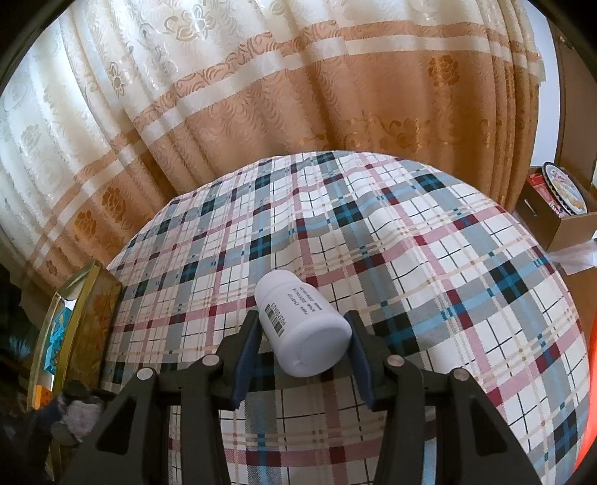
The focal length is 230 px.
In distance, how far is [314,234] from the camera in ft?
0.60

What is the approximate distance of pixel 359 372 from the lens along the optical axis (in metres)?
0.08

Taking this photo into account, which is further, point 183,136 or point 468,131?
point 468,131

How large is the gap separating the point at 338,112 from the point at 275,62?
0.449 ft

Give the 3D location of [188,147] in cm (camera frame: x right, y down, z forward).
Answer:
(-19.5, -19.0, 32.9)

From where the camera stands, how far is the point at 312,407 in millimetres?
102

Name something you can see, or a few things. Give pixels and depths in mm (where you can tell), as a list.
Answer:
- plaid bed (410,243): 142 mm
- white plastic bottle (304,328): 86 mm
- cardboard box (560,220)

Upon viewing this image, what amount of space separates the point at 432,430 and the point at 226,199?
0.992 feet

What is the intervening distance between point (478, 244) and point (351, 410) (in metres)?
0.13

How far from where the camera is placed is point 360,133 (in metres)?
0.34

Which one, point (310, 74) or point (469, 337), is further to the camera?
point (310, 74)

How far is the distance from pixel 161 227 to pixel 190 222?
65 mm

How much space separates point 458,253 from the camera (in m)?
0.12

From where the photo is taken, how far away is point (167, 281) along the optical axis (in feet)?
0.71

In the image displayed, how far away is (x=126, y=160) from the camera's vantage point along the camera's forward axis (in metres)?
0.32

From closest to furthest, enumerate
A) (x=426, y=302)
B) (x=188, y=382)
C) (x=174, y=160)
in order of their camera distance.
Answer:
(x=188, y=382) < (x=426, y=302) < (x=174, y=160)

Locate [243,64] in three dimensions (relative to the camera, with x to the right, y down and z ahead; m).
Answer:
(-0.081, -0.272, 0.230)

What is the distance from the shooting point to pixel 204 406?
5.3 cm
